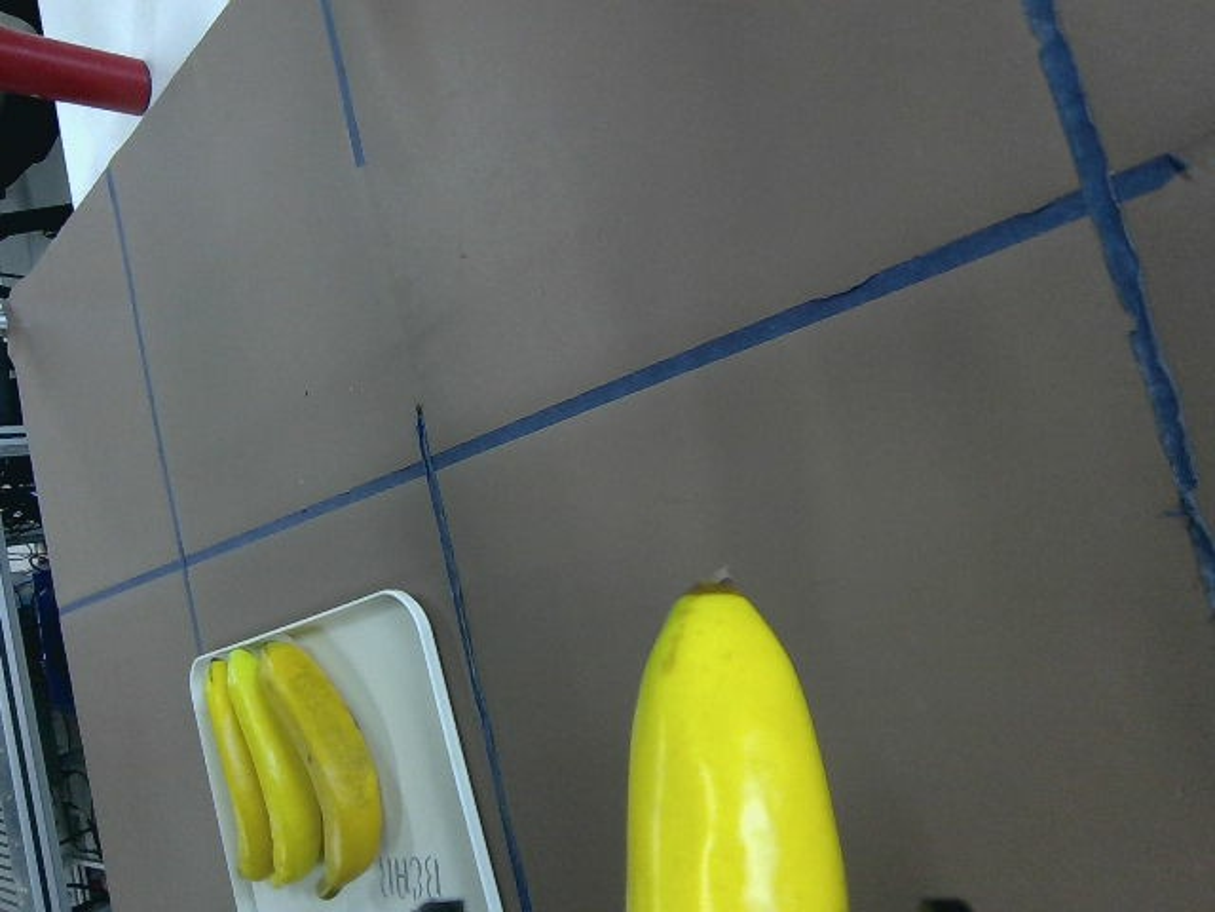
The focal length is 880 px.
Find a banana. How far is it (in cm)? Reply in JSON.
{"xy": [731, 817], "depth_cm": 15.7}
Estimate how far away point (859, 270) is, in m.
0.36
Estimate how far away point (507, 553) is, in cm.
52.1
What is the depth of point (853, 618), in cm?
37.6
